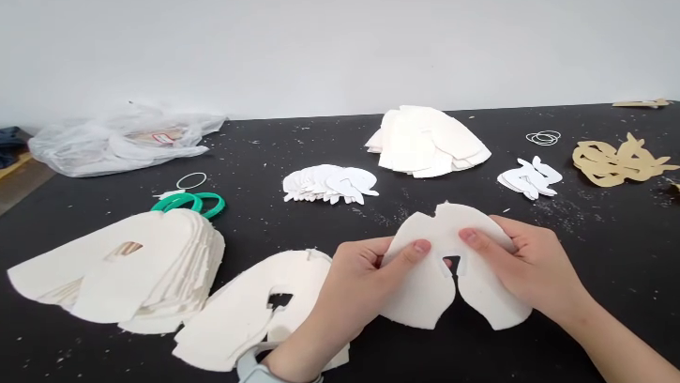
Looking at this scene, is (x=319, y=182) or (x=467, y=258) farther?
(x=319, y=182)

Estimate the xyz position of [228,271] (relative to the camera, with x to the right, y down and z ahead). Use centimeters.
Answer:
(-12.2, 12.1, 37.2)

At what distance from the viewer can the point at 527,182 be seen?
0.389 meters

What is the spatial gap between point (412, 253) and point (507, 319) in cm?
10.3

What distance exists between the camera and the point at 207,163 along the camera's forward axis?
1.850 feet

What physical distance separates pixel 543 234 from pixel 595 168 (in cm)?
31.9

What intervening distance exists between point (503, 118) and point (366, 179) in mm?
358

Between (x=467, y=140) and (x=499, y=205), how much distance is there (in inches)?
6.11

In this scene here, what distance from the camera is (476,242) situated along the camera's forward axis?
226 mm

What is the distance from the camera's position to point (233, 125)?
0.663 meters

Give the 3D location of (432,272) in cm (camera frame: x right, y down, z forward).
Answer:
(8.0, 9.3, 24.4)

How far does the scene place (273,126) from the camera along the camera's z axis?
63.6cm

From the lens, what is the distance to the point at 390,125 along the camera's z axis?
47.2cm

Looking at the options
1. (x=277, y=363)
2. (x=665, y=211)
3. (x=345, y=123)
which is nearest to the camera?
(x=277, y=363)

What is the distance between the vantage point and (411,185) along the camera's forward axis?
433 millimetres

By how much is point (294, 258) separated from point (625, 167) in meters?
0.518

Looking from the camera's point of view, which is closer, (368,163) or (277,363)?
(277,363)

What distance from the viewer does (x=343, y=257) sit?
0.814ft

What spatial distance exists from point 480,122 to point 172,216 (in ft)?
1.791

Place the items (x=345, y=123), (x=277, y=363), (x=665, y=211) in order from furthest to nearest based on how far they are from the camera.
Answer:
(x=345, y=123)
(x=665, y=211)
(x=277, y=363)

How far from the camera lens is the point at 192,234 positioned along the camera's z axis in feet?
1.183

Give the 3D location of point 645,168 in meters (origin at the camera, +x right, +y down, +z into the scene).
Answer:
(0.476, -0.048, 0.366)
